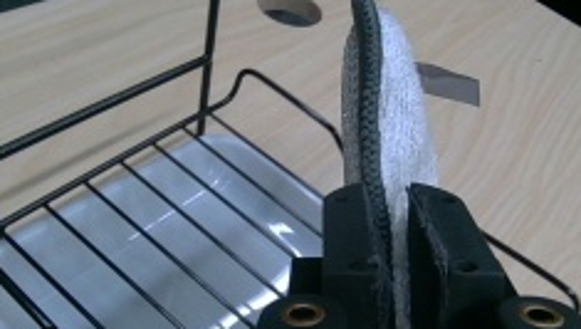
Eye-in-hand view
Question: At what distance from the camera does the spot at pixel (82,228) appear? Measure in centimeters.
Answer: 22.6 centimeters or so.

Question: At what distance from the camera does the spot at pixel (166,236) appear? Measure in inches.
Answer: The spot at pixel (166,236) sits about 9.6 inches away.

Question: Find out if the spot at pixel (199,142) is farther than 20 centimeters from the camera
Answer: Yes

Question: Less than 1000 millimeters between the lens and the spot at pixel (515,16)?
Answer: Yes

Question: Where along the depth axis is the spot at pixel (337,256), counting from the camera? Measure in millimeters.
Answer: The camera is 80 millimeters from the spot at pixel (337,256).

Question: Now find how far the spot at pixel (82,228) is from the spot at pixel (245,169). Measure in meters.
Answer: About 0.081 meters.

